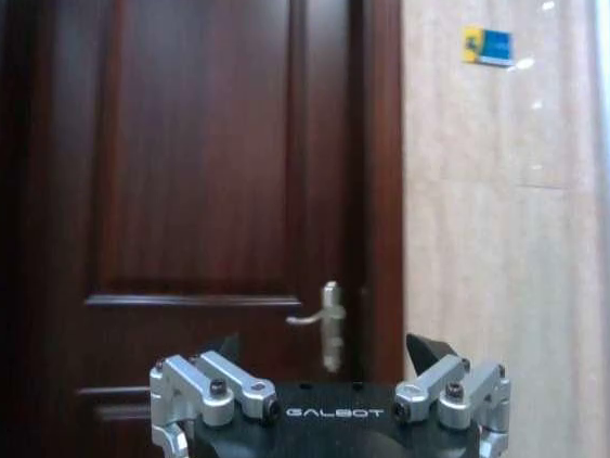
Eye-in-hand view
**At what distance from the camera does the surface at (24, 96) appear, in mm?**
I'd say 682mm.

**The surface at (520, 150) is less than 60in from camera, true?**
Yes.

